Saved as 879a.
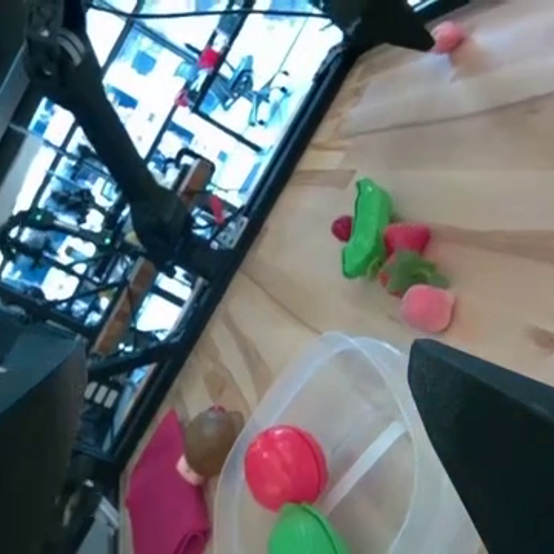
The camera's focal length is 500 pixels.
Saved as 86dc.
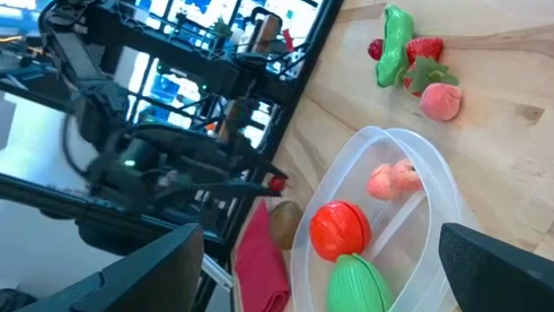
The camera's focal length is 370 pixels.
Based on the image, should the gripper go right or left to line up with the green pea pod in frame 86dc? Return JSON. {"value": "right"}
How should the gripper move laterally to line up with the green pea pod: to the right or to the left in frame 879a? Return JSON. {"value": "right"}
